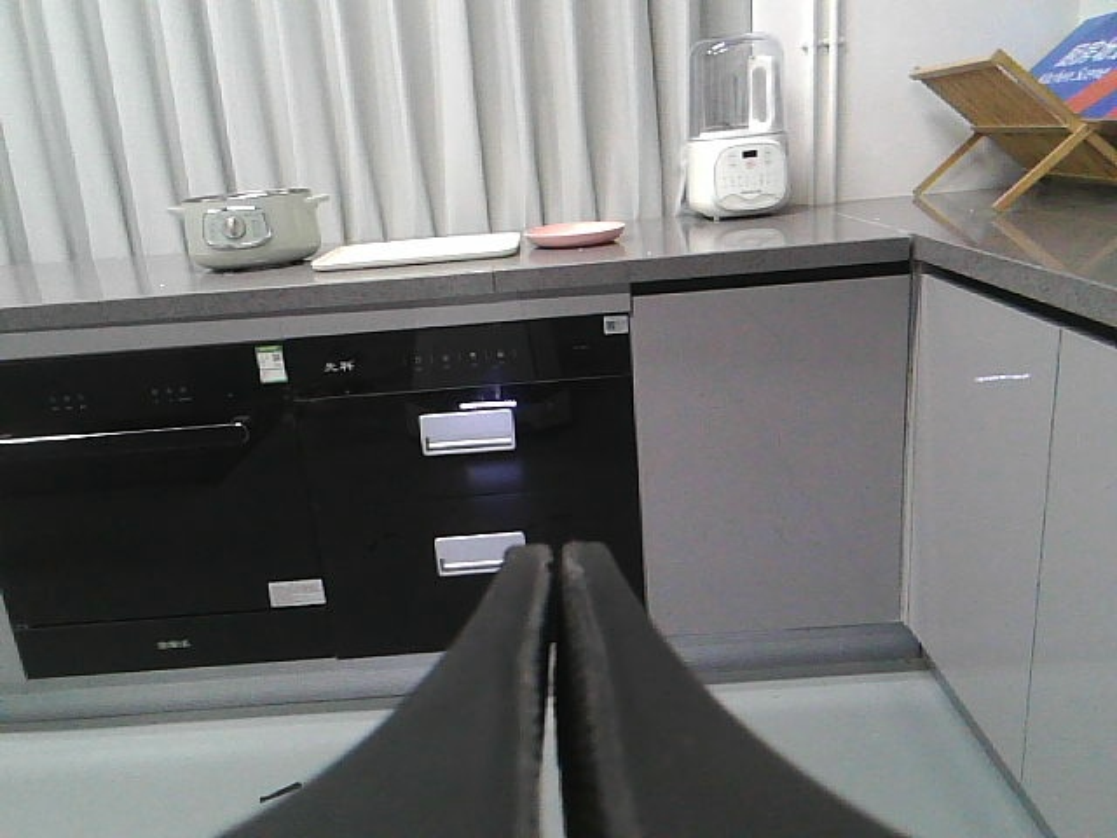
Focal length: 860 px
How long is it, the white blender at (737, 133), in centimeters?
I make the white blender at (737, 133) about 37.2cm.
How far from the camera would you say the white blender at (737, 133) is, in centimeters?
Roughly 180.2cm.
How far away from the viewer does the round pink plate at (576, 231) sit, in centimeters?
That's 165.4cm.
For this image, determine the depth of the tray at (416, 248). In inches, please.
It's about 68.3in away.
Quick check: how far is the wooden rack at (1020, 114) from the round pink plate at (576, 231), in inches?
It's about 33.4in.
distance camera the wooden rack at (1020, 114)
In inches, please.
The depth is 63.7in.
